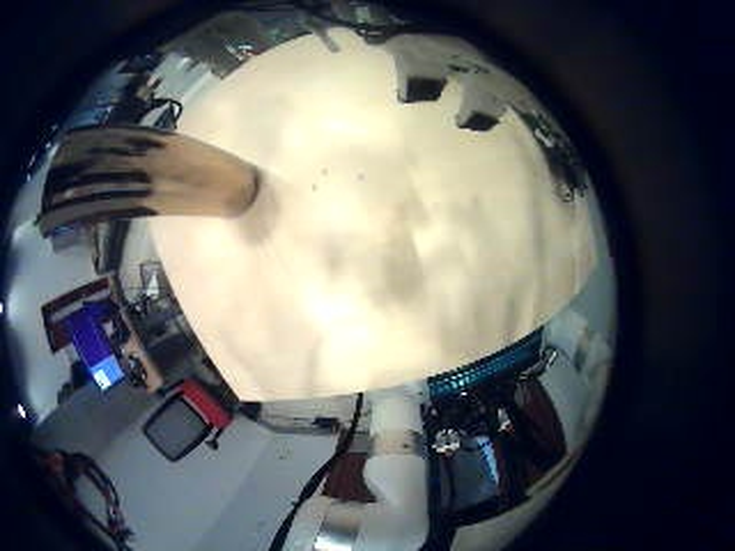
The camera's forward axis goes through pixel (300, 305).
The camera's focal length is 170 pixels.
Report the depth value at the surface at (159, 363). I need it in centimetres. Roughly 160.6 centimetres.
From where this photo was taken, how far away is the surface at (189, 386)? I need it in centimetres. Roughly 123.8 centimetres.
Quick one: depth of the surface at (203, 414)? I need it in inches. Roughly 49.4 inches.
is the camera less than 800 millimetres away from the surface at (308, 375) Yep.
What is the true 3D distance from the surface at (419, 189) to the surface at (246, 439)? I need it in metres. Roughly 2.346 metres.
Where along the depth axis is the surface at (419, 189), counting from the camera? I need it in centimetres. Roughly 17.0 centimetres.
